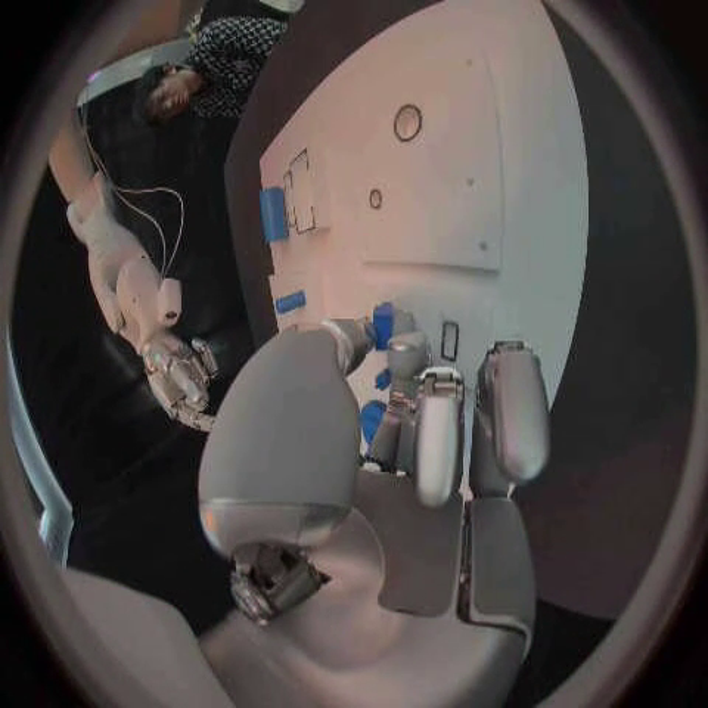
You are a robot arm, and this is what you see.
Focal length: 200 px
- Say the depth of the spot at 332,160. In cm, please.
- It's roughly 15.3 centimetres from the lens.
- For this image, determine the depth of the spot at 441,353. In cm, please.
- 14.1 centimetres.
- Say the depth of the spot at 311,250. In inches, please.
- Roughly 8.8 inches from the viewpoint.
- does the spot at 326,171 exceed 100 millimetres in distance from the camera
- yes
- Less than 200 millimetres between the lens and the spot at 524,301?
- yes
